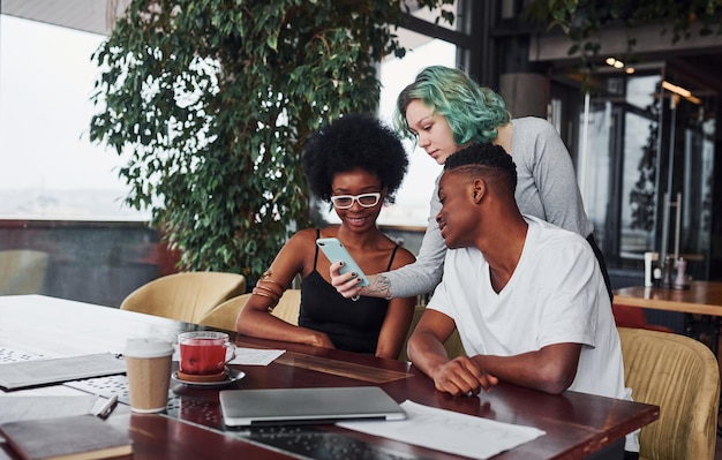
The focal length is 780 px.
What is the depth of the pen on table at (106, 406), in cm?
133.7
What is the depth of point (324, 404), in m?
1.309
